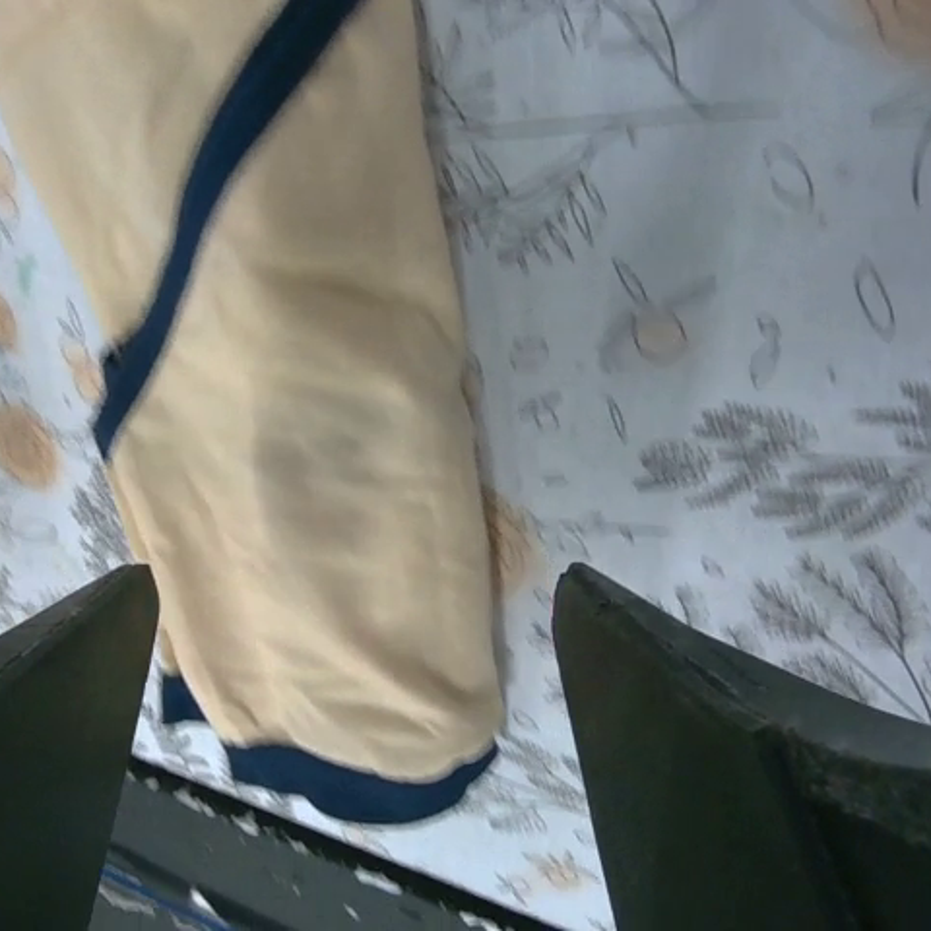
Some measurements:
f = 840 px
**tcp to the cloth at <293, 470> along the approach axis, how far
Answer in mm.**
36 mm

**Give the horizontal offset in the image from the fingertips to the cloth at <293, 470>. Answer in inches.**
0.5 in left

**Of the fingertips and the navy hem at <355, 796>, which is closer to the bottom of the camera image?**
the navy hem at <355, 796>

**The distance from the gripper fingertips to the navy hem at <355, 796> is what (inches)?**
3.2 in

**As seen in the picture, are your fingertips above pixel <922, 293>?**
no

